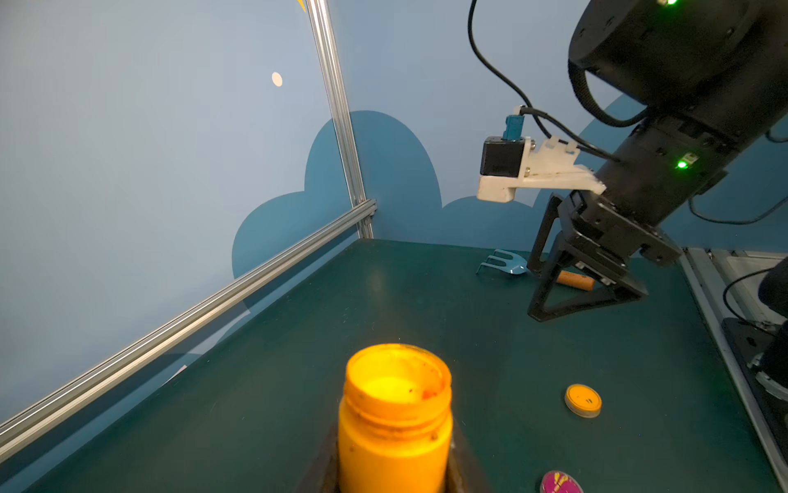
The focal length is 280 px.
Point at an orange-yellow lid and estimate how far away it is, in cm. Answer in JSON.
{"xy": [584, 401], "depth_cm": 30.6}
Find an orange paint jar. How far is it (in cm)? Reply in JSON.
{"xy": [395, 406], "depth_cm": 6.1}
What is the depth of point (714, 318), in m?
0.378
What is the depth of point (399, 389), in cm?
6.7
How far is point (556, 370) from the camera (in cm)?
35.3
